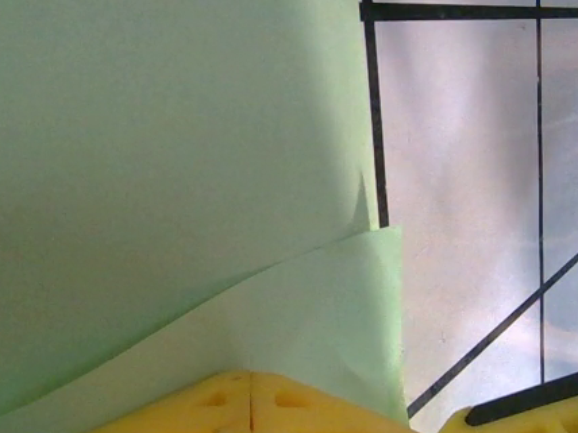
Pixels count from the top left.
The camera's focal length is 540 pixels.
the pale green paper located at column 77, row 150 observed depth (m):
0.070
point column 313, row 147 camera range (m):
0.107
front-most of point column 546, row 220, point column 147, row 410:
point column 147, row 410
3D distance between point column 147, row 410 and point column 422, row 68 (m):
0.102
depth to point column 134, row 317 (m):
0.080
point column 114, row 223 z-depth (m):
0.076
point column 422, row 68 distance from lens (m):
0.134
